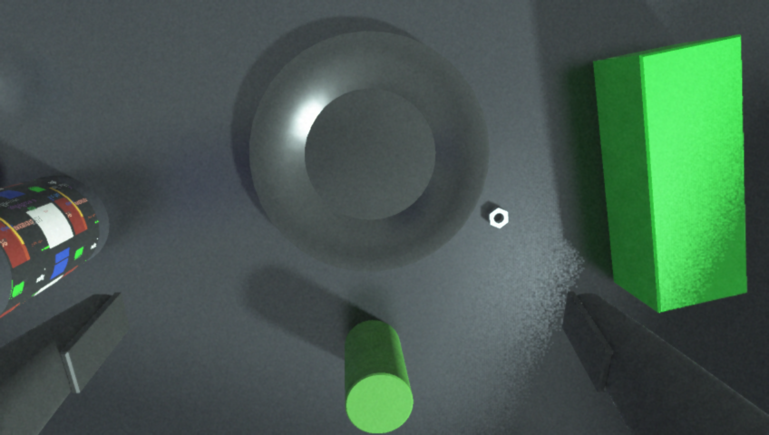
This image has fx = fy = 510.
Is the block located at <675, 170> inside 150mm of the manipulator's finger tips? No
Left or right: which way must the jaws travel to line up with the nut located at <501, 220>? Right
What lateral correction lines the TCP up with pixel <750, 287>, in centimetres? Right by 30.2cm
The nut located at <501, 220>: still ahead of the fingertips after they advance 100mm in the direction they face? Yes
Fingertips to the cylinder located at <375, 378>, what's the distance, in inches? 7.9in
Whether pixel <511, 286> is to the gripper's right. Yes
